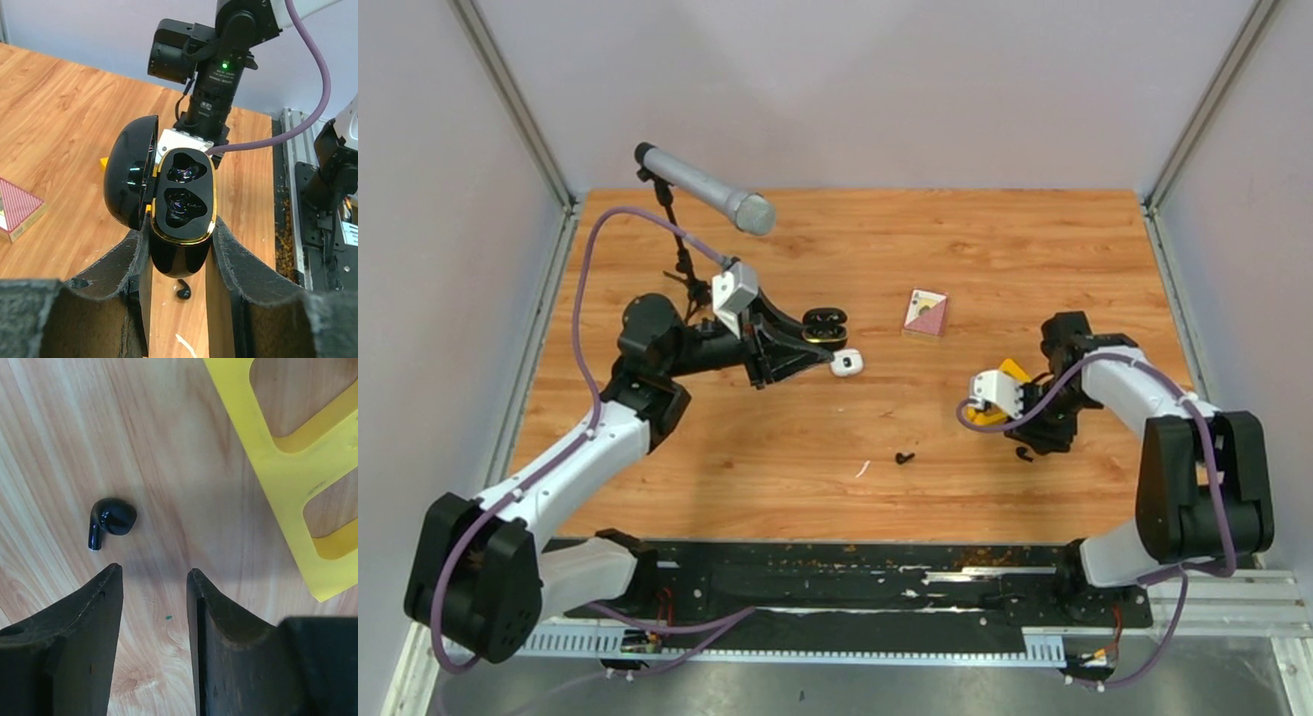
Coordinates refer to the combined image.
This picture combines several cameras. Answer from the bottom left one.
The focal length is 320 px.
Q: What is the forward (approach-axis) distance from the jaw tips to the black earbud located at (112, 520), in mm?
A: 9 millimetres
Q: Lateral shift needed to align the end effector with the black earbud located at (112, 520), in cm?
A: 1.7 centimetres to the left
